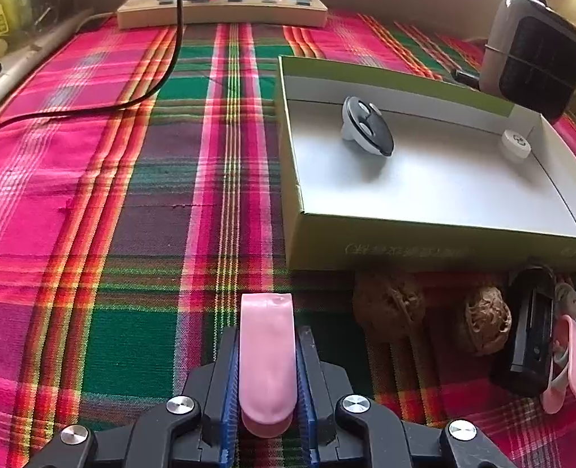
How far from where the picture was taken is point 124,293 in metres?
0.13

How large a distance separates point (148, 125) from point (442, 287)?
19.6cm

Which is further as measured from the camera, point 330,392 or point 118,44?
point 118,44

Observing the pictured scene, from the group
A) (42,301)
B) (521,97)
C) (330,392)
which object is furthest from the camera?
(521,97)

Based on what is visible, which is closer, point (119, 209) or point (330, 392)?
point (330, 392)

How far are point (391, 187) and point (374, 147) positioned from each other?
25mm

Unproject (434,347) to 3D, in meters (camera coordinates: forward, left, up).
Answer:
(0.136, -0.064, -0.048)

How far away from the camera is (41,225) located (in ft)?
0.48

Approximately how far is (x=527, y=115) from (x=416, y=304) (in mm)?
244

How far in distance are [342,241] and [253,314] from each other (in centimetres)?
4.7

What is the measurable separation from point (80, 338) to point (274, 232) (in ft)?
0.32

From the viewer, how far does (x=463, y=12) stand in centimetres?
47.5

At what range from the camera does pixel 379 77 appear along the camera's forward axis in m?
0.23

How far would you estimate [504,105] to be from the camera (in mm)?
239

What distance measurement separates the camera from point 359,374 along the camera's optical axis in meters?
0.13

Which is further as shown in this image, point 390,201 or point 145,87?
point 145,87

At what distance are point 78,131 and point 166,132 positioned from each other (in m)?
0.06

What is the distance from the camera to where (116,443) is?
6.1 cm

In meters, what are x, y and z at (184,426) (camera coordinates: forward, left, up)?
(0.067, 0.023, -0.043)

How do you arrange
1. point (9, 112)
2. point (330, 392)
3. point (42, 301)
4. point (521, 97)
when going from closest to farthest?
point (330, 392) → point (42, 301) → point (9, 112) → point (521, 97)

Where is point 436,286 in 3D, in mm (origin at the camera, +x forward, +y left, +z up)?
(156, -72, -24)

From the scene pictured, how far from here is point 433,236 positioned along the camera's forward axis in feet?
0.44

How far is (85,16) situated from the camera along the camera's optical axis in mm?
408
